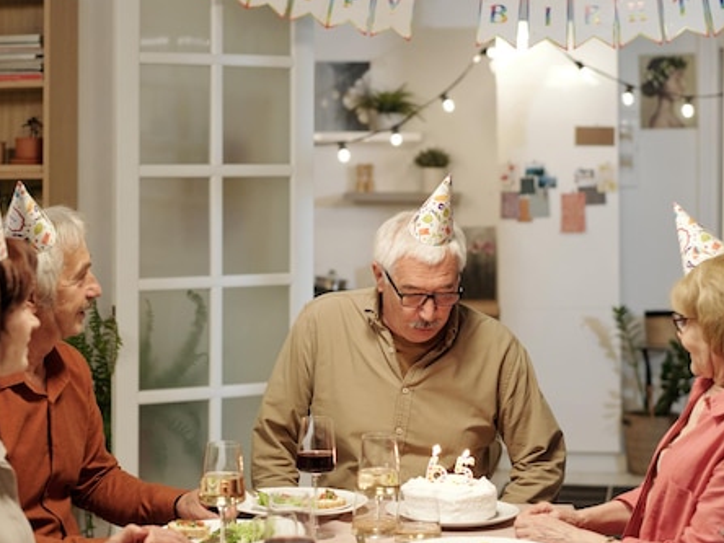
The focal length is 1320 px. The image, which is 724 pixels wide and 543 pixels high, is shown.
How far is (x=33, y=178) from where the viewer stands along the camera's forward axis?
459cm

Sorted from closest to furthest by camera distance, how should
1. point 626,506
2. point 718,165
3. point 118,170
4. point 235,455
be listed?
point 235,455, point 626,506, point 118,170, point 718,165

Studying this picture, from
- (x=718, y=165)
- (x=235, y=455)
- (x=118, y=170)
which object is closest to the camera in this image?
(x=235, y=455)

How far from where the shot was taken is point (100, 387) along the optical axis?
14.9ft

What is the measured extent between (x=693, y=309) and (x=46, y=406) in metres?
1.32

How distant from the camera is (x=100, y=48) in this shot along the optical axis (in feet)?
15.6

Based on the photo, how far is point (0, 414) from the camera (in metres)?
2.66

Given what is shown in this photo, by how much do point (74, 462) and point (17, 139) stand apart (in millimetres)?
2090

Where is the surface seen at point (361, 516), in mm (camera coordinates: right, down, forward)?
(-2, 429, 2332)

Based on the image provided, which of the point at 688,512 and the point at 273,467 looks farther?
the point at 273,467

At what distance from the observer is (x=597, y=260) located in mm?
7258

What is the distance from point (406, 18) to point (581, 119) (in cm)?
297

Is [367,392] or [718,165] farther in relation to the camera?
[718,165]

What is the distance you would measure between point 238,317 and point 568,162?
10.2ft

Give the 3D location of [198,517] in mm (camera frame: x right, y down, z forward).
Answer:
(-340, 510, 2748)

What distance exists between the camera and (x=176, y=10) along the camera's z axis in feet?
14.8

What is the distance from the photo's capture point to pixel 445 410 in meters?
3.21

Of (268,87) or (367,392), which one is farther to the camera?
(268,87)

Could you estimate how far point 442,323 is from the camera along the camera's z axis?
3.19 m

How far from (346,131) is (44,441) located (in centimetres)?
523

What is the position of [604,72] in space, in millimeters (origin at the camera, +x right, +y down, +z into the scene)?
(1312, -1078, 7186)

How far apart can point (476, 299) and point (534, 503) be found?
4.44m

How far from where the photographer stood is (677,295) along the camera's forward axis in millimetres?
2541
